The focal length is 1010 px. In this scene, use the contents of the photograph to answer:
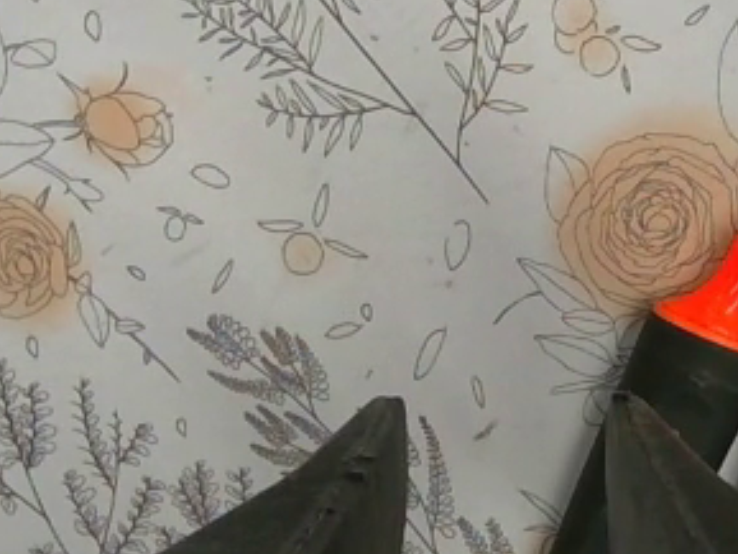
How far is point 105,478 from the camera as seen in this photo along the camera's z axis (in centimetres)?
23.7

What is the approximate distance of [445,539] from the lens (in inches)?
8.89

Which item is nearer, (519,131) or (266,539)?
(266,539)

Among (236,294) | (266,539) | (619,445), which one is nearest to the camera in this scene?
(266,539)

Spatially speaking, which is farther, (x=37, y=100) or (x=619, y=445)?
(x=37, y=100)

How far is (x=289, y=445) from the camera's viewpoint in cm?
22.9

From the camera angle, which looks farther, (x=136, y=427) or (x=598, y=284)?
(x=136, y=427)

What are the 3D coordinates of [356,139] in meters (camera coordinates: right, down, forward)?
(-0.002, -0.029, 0.216)

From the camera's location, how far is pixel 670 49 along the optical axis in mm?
202

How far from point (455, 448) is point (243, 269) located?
6.1cm

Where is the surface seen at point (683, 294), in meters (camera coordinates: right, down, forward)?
(0.067, 0.004, 0.208)

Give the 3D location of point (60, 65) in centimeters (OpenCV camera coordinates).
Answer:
(-6.5, -4.5, 22.4)

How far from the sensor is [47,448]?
0.239 m

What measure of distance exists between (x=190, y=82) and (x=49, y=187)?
0.039 m

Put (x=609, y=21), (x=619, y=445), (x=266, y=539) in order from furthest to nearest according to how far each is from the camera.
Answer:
(x=609, y=21)
(x=619, y=445)
(x=266, y=539)

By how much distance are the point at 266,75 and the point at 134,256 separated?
49mm

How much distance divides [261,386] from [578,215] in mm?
79

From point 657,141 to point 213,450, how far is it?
119 mm

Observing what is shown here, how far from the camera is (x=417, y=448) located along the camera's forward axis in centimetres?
22.4

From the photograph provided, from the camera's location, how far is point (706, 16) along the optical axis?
0.199 metres

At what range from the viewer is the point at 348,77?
21.4 cm

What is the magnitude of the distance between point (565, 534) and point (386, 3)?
0.390ft

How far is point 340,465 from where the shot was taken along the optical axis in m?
0.114
